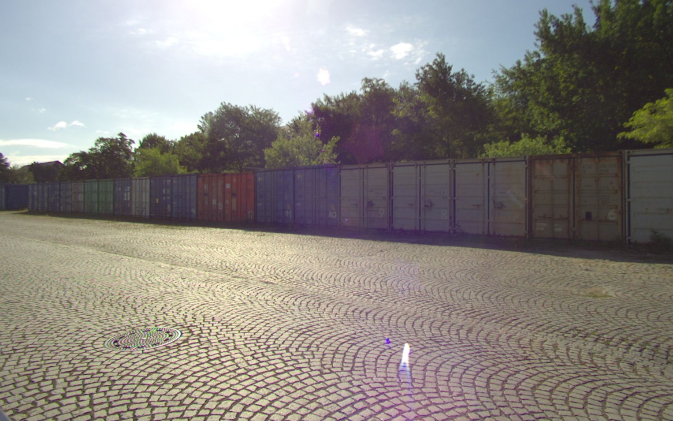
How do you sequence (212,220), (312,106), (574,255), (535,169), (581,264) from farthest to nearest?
(312,106), (212,220), (535,169), (574,255), (581,264)

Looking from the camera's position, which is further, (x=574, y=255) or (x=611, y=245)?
(x=611, y=245)

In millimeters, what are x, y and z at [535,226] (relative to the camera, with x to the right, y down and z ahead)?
(5910, 454, 13131)

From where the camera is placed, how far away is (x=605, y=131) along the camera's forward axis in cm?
2732

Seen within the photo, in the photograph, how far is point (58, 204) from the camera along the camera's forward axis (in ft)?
120

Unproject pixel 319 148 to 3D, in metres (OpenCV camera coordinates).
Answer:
(-1.04, -3.77, 27.38)

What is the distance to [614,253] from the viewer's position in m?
10.8

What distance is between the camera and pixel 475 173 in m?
14.3

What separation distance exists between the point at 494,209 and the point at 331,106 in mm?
35248

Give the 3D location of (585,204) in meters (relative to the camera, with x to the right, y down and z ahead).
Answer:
(6.97, -0.17, 12.34)

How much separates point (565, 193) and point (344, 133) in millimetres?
33655

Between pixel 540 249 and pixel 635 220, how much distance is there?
2.62 meters

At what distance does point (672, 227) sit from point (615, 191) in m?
1.50

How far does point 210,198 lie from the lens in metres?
23.3

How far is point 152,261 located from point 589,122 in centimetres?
2683

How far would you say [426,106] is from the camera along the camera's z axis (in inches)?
1401

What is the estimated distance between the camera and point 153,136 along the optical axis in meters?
78.0

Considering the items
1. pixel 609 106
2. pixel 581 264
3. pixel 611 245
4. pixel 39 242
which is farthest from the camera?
pixel 609 106

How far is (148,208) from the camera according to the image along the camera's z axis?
27.4m

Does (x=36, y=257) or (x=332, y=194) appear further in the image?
(x=332, y=194)

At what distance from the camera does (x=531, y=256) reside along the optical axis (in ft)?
34.5

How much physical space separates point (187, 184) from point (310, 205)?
9.28 meters
